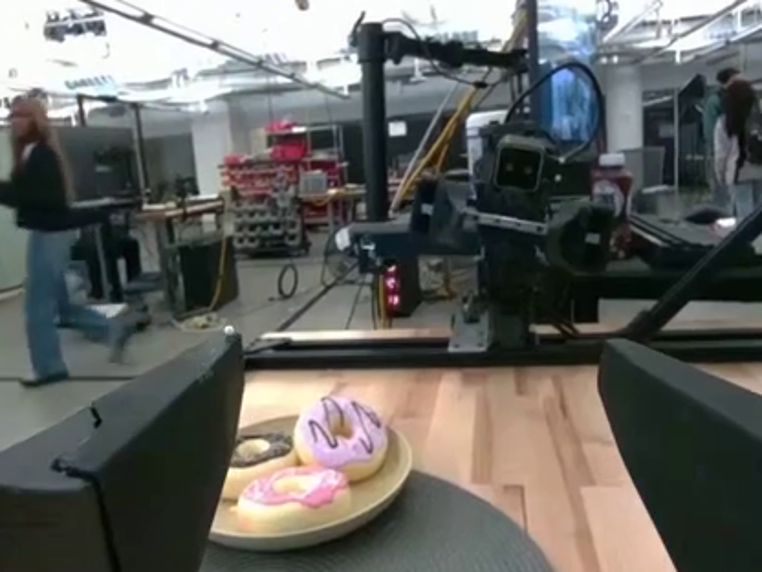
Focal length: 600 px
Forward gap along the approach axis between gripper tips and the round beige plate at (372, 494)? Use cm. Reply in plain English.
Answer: Looks like 22.9 cm.
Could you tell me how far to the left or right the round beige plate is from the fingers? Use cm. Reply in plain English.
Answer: I'd say 1.3 cm to the left.
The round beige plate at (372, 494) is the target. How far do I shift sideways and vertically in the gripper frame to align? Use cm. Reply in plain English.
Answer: Shift 1.3 cm to the left and 23.4 cm down.
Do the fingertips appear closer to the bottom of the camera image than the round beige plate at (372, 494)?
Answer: No.
